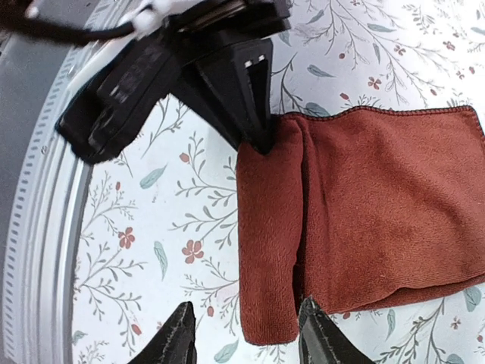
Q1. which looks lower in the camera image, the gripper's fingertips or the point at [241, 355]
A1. the point at [241, 355]

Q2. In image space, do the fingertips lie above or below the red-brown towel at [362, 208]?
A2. below

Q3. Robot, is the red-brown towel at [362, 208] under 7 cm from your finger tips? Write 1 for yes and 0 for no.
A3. 0

